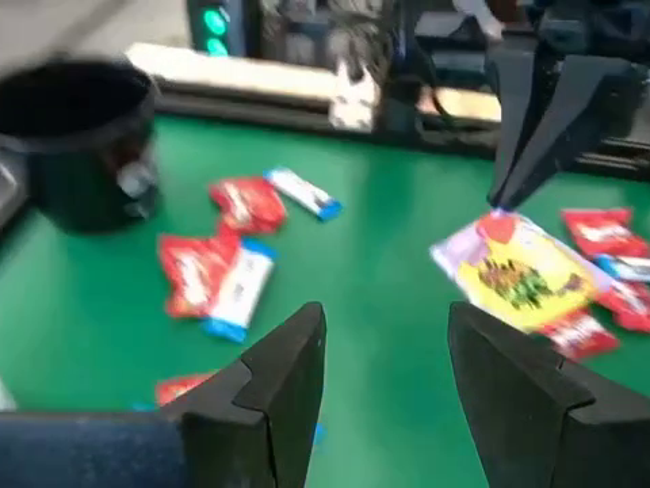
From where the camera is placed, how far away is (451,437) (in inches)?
12.39

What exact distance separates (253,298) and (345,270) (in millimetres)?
92

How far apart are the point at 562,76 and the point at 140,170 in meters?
0.343

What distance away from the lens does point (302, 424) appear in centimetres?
7.8

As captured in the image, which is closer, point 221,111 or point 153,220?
point 153,220

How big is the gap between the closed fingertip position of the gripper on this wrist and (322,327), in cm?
2.3

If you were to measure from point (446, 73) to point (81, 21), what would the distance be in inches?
125.87

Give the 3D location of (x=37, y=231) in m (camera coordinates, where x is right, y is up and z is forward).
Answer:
(-0.271, 0.012, 0.429)

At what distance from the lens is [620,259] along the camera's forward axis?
429 mm

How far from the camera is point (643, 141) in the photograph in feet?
1.860

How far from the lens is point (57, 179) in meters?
0.367

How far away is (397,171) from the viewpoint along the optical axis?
1.737 ft

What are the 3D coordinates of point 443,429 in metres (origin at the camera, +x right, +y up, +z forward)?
(0.088, -0.137, 0.319)

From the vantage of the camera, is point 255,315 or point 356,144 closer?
point 255,315

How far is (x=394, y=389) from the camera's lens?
1.111ft

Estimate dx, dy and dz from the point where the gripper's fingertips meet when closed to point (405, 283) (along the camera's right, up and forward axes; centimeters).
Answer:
(6.0, -1.8, 30.3)

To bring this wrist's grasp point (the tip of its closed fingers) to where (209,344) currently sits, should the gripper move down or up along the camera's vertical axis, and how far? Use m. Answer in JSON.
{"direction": "down", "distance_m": 0.061}

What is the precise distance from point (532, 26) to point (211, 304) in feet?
0.989

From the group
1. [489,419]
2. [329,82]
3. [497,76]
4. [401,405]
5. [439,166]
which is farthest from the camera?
[329,82]

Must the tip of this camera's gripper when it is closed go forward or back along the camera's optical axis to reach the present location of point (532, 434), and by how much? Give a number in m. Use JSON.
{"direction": "back", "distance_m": 0.043}

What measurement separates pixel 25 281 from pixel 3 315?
1.37 inches

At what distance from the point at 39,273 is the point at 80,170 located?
0.105 meters

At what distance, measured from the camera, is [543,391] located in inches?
2.43

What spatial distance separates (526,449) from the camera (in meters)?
0.067

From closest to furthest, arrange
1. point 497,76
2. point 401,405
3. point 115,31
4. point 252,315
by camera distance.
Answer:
point 497,76, point 401,405, point 252,315, point 115,31

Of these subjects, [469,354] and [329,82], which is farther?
[329,82]

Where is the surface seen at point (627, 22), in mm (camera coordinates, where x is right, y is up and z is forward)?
(142, 104, 196)
